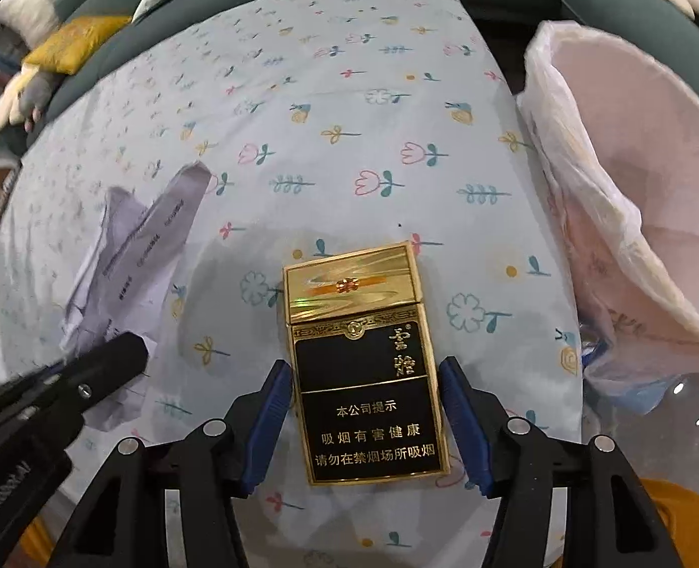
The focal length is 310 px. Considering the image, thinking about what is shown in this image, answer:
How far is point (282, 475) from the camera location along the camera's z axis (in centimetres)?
11.9

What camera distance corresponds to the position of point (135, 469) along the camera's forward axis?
53 millimetres

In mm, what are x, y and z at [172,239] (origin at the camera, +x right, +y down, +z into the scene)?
(-76, -19, 117)

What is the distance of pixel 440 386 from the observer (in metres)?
0.11

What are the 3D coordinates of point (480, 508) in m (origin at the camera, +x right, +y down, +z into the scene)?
(0.054, 0.095, 0.098)

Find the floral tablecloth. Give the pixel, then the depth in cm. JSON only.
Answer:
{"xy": [342, 102], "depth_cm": 17.0}

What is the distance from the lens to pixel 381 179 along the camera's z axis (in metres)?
0.15

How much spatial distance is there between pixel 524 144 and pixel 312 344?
0.485 ft

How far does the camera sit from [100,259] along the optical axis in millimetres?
90

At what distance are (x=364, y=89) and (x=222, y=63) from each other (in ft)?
0.54

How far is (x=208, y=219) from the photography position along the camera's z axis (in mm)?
165

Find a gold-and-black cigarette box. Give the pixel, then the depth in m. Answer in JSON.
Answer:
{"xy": [365, 379], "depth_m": 0.111}

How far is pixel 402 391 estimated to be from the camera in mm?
107

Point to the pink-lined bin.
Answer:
(665, 193)

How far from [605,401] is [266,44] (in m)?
0.40

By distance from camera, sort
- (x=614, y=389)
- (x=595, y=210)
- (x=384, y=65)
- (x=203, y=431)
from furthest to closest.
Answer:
(x=384, y=65) > (x=614, y=389) > (x=595, y=210) > (x=203, y=431)

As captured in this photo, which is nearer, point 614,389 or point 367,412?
point 367,412

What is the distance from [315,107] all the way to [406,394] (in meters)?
0.17

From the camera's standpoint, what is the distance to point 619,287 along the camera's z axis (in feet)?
0.34

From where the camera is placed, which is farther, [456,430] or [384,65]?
[384,65]
